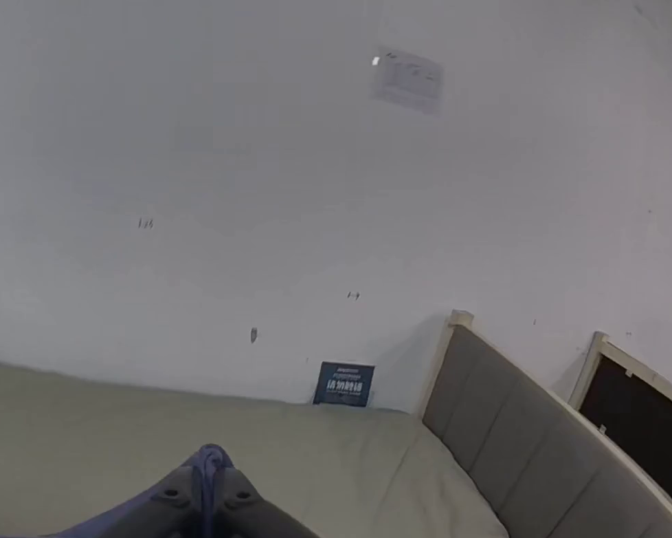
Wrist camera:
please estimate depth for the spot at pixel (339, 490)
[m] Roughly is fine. In camera coordinates, the spot at pixel (339, 490) has a depth of 0.77 m.
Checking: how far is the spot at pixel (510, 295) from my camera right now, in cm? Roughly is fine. The range from the camera to the spot at pixel (510, 295) is 130 cm.
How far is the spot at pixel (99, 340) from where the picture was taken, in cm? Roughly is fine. The range from the camera to the spot at pixel (99, 340) is 97 cm.
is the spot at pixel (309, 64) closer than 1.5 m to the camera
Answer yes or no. Yes.
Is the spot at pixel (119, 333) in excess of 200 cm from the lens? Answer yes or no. No.
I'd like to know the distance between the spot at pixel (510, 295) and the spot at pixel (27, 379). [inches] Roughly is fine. From the spot at pixel (510, 295) to the spot at pixel (27, 379) it is 61 in.
